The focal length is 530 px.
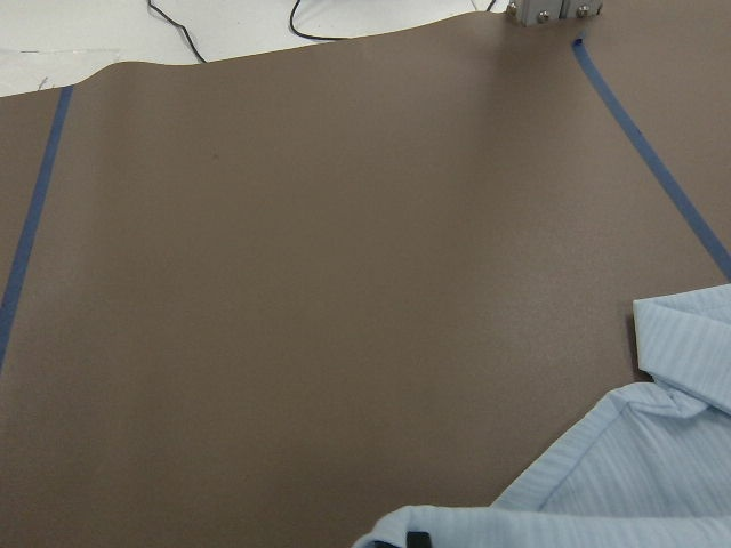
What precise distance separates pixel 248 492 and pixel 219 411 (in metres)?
0.043

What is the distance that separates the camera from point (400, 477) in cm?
23.5

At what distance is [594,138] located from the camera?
1.147ft

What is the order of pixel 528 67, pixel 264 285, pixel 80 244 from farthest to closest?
1. pixel 528 67
2. pixel 80 244
3. pixel 264 285

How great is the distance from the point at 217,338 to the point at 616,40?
37.1cm

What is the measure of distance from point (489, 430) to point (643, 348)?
8.6 cm

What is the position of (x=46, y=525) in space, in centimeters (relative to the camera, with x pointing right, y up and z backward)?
(-14.2, -11.1, -23.5)

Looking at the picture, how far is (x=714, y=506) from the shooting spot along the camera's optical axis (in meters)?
0.216

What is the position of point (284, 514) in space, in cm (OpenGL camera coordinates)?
(-3.5, -10.3, -23.1)

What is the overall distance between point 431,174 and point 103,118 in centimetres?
25.3

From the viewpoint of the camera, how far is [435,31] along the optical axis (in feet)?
1.421

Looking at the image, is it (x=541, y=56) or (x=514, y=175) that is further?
(x=541, y=56)

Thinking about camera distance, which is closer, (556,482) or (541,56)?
(556,482)

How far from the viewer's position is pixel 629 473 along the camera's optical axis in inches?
8.89

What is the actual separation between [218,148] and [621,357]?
0.285 meters

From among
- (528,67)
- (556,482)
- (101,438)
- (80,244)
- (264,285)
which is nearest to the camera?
(556,482)

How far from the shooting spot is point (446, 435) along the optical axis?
24.5cm

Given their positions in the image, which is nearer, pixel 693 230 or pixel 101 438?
pixel 101 438

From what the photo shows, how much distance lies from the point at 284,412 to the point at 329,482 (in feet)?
0.131

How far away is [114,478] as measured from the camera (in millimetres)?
245

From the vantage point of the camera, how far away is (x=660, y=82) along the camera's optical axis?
0.379 m

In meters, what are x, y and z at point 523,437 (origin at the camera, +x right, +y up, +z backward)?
(0.072, -0.073, -0.241)

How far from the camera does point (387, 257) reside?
0.306 m
